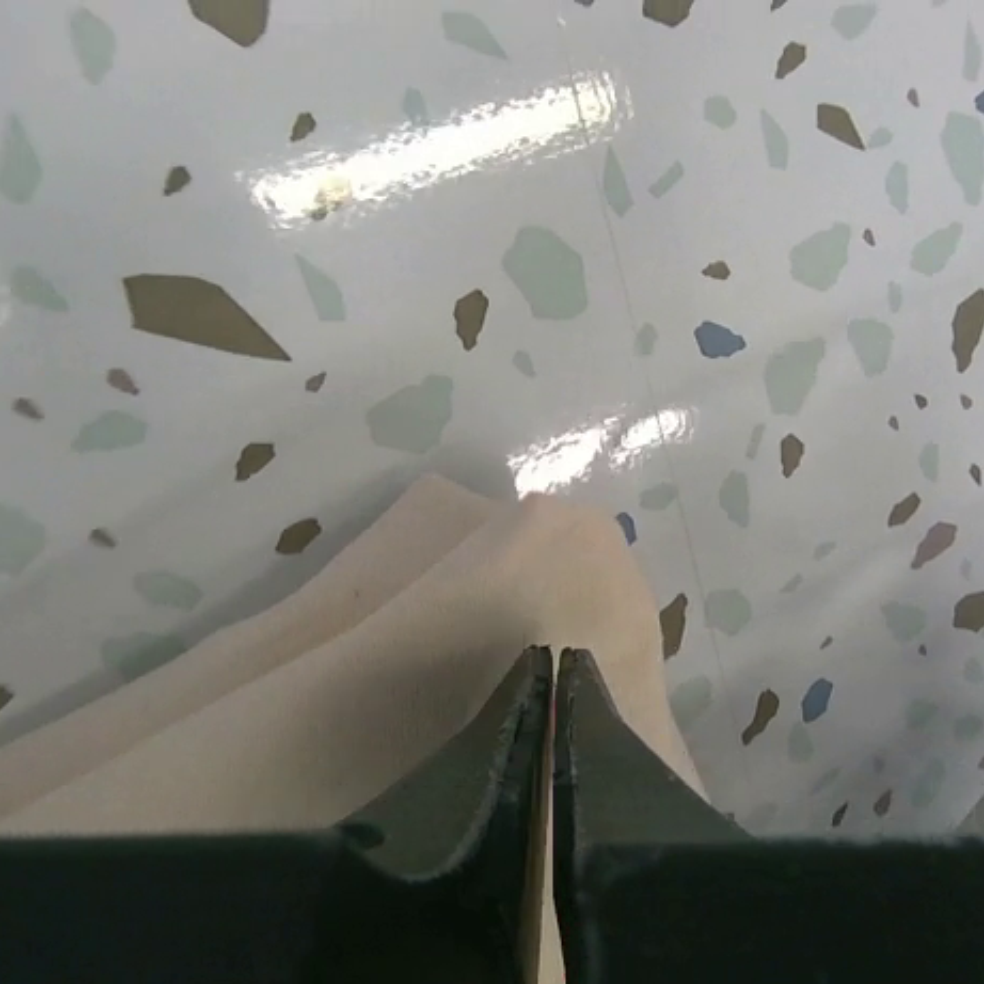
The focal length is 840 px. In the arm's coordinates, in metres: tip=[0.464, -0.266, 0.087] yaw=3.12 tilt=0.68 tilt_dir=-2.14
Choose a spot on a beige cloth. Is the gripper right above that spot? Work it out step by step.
Beige cloth: pixel (314, 703)
Where the gripper would land: (497, 588)
Offset right in the image ≈ -0.040 m
Offset up in the image ≈ -0.023 m
Image right, in the arm's axes = (cos(yaw), sin(yaw)) = (cos(3.12), sin(3.12)) = (-1.000, 0.022)
Image up, in the arm's axes = (-sin(yaw), cos(yaw)) = (-0.022, -1.000)
Move = offset right × image right + offset up × image up = -0.040 × (-1.000, 0.022) + (-0.023) × (-0.022, -1.000) = (0.041, 0.022) m
New position = tip + move = (0.464, -0.266) + (0.041, 0.022) = (0.505, -0.244) m
Length of the move = √(0.041² + 0.022²) = 0.047 m
Lined up (within 0.02 m)? 0.047 ≥ 0.02, so no
